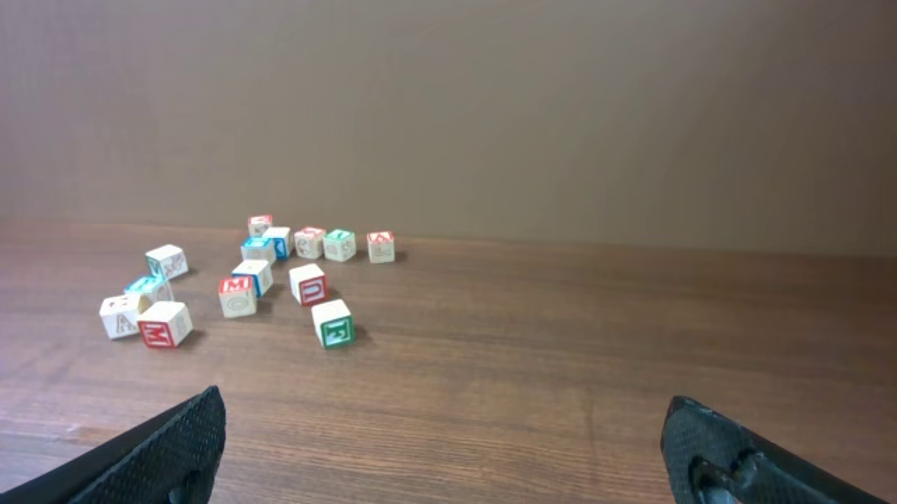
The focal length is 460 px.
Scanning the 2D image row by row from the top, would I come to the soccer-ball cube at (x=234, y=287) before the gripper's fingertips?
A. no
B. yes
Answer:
B
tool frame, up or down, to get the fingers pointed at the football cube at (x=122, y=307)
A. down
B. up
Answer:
A
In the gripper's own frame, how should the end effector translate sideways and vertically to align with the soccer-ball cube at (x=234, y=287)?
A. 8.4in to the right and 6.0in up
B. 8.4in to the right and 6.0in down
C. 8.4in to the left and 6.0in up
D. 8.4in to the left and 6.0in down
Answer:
D
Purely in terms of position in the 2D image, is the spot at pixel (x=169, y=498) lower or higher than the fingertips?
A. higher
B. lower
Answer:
B
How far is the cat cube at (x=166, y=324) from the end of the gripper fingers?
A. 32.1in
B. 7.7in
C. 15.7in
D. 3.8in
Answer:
C
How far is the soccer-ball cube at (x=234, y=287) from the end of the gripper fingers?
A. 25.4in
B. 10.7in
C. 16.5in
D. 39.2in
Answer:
C
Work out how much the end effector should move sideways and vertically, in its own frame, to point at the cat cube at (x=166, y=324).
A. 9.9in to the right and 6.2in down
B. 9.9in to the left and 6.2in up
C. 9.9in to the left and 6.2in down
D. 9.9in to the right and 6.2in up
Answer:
C
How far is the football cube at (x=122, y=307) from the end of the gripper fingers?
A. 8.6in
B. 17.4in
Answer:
B
